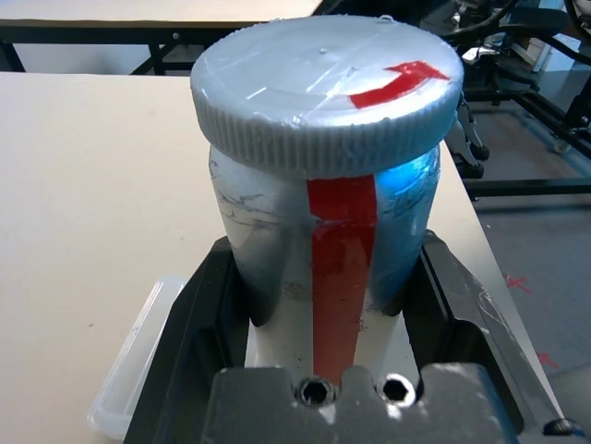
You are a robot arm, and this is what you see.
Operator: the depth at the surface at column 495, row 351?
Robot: roughly 3.2 inches
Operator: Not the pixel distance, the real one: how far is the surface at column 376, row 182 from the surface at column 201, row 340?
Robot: roughly 2.2 inches
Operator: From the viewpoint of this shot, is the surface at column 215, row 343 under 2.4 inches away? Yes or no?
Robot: no
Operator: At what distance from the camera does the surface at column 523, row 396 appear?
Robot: roughly 2.8 inches
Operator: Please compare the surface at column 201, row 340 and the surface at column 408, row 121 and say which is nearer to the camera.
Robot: the surface at column 408, row 121
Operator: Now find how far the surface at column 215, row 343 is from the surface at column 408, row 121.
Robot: roughly 2.7 inches
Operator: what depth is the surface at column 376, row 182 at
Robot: roughly 2.9 inches
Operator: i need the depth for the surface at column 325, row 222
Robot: roughly 3.0 inches
